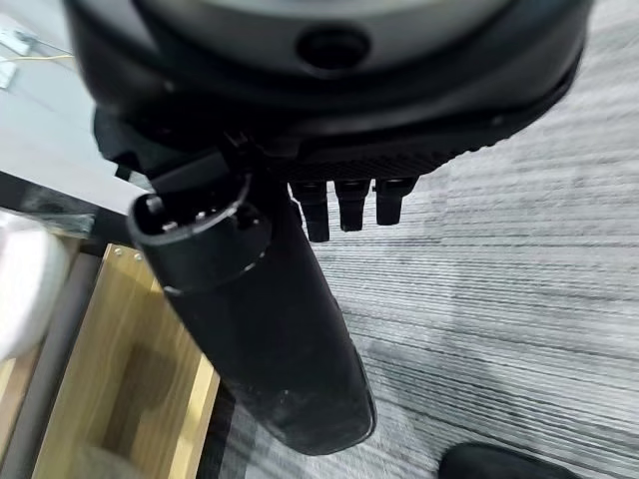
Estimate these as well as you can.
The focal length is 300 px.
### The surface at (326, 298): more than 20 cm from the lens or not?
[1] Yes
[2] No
2

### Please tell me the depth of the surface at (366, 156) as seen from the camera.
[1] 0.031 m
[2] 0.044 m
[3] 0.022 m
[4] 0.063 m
4

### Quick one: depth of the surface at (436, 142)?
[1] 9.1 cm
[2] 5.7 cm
2

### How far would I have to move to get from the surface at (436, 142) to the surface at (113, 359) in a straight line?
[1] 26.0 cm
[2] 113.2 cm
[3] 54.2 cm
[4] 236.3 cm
3

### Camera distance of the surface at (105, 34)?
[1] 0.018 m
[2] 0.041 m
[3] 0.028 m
2

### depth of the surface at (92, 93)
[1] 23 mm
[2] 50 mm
2

